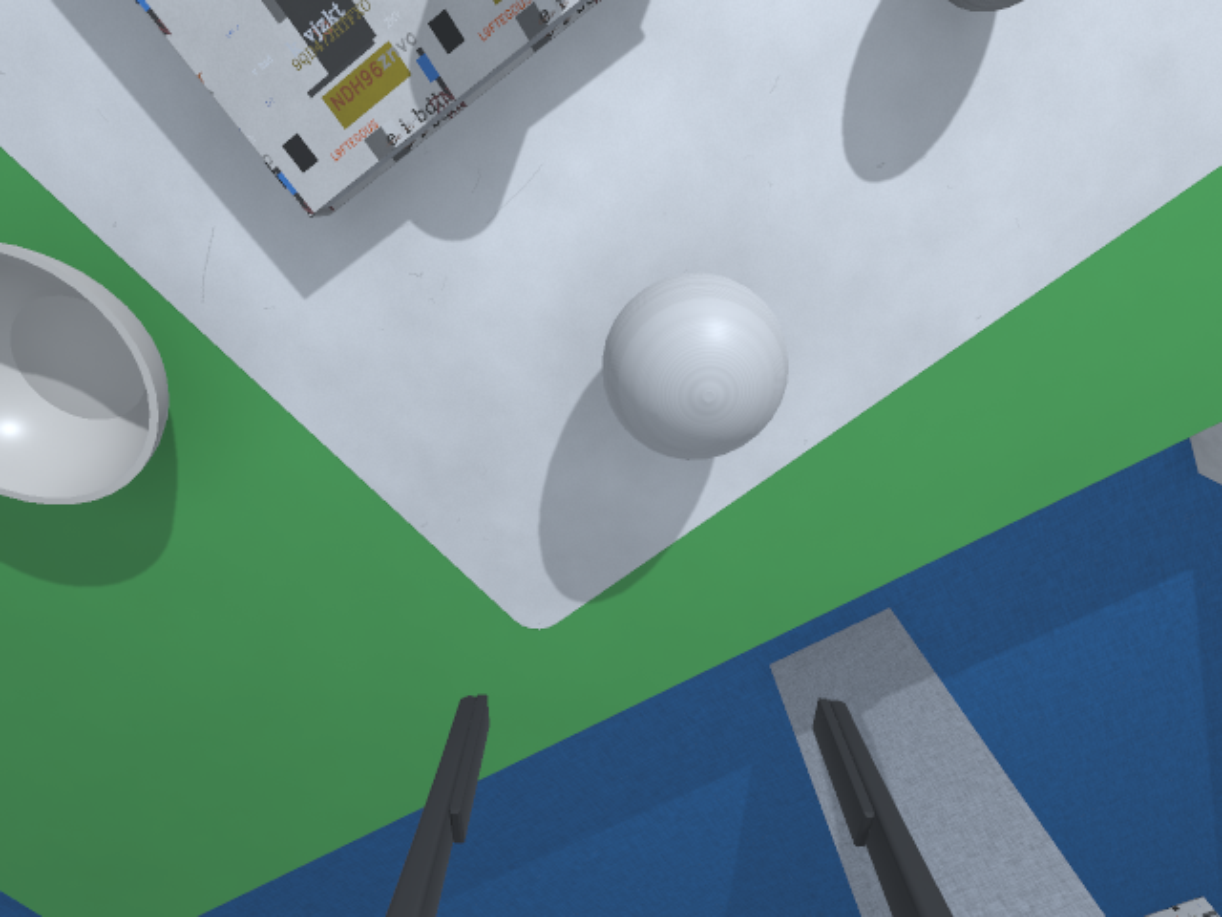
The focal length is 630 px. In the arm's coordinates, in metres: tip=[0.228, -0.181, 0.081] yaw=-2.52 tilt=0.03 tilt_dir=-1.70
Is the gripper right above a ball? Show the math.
Ball: at (695, 365)
Spot straight below the gripper: (620, 425)
Gap right in the image ~ 0.019 m
Gap up in the image ~ 0.044 m
Image right, in the arm's axes = (cos(yaw), sin(yaw)) = (cos(-2.52), sin(-2.52)) = (-0.813, -0.582)
Image up, in the arm's axes = (-sin(yaw), cos(yaw)) = (0.582, -0.813)
Move = gap right * image right + gap up * image up = 0.019 * (-0.813, -0.582) + 0.044 * (0.582, -0.813) = (0.010, -0.047) m
New position = tip + move = (0.228, -0.181) + (0.010, -0.047) = (0.238, -0.228) m
Distance to move = sqrt(0.010**2 + (-0.047)**2) = 0.048 m
Lined up (within 0.02 m)? 0.048 >= 0.02, so no
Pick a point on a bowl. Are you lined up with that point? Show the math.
Bowl: at (73, 384)
Spot straight below the gripper: (620, 425)
Gap right in the image ~ -0.224 m
Gap up in the image ~ 0.018 m
Image right, in the arm's axes = (cos(yaw), sin(yaw)) = (cos(-2.52), sin(-2.52)) = (-0.813, -0.582)
Image up, in the arm's axes = (-sin(yaw), cos(yaw)) = (0.582, -0.813)
Move = gap right * image right + gap up * image up = -0.224 * (-0.813, -0.582) + 0.018 * (0.582, -0.813) = (0.193, 0.116) m
New position = tip + move = (0.228, -0.181) + (0.193, 0.116) = (0.421, -0.065) m
Distance to move = sqrt(0.193**2 + 0.116**2) = 0.225 m
Lined up (within 0.02 m)? 0.225 >= 0.02, so no
